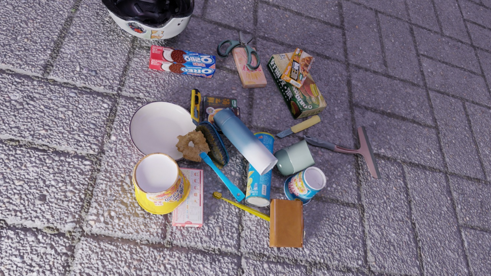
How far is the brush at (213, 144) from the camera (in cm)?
100.8
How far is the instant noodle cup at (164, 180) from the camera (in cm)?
87.4
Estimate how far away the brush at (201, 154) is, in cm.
96.5
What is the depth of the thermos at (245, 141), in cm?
98.9
